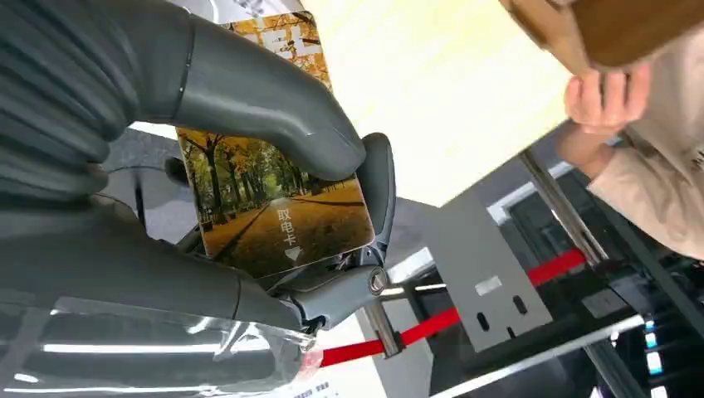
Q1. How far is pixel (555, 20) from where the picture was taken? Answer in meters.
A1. Looks like 0.120 meters.

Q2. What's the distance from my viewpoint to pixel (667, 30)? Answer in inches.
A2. 4.6 inches from the camera.

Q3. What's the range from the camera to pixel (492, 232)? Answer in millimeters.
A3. I'd say 1003 millimeters.

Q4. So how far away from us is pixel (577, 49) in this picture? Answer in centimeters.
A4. Roughly 12.0 centimeters.

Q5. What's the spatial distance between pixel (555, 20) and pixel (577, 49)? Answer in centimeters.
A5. roughly 1.2 centimeters

